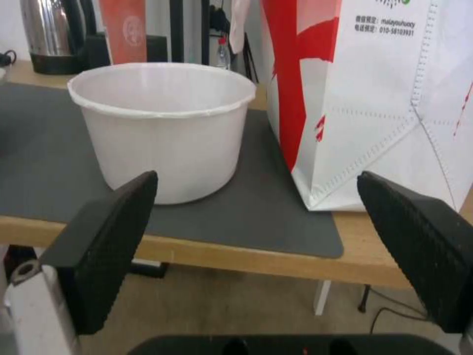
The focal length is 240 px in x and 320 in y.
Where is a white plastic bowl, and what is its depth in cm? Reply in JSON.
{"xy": [162, 128], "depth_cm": 22.4}
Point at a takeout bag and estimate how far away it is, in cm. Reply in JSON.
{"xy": [375, 93], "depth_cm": 24.0}
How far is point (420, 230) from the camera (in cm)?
8.2
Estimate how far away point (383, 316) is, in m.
1.299
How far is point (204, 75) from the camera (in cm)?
41.2
